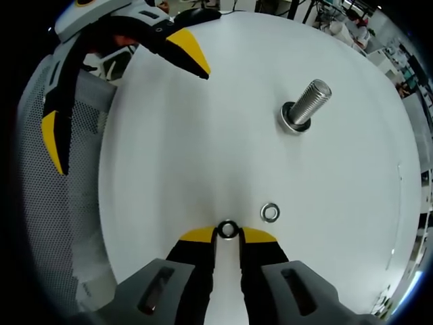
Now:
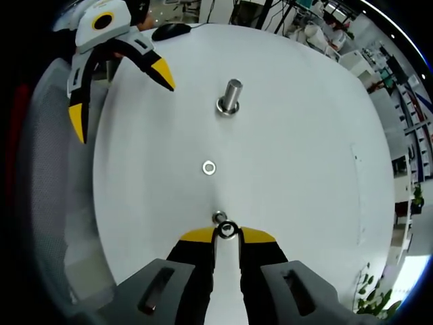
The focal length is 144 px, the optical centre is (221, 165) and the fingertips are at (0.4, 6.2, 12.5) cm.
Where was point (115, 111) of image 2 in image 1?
[123, 109]
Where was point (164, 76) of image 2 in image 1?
[189, 52]
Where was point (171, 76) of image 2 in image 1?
[203, 56]
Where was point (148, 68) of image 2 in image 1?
[162, 44]
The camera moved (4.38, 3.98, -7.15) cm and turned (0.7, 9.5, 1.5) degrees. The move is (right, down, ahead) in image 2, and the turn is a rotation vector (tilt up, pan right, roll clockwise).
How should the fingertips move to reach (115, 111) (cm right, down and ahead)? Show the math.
Same point in image 1: (123, 109)
Lens distortion: too large to triangulate
Estimated depth ≈ 19.5 cm
Right of the camera ≈ -19.2 cm
Down from the camera ≈ -9.8 cm
From the fingertips = (right, down, depth) - fingertips = (-19.2, -9.8, 19.5) - (0.4, 6.2, 12.5) = (-19.6, -16.0, 7.0) cm
Between the fingers? no
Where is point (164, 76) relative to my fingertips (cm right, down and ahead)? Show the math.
Same point in image 1: (189, 52)
Lens distortion: too large to triangulate
Estimated depth ≈ 15.2 cm
Right of the camera ≈ -7.5 cm
Down from the camera ≈ -11.8 cm
From the fingertips = (right, down, depth) - fingertips = (-7.5, -11.8, 15.2) - (0.4, 6.2, 12.5) = (-7.9, -18.0, 2.7) cm
Between the fingers? no
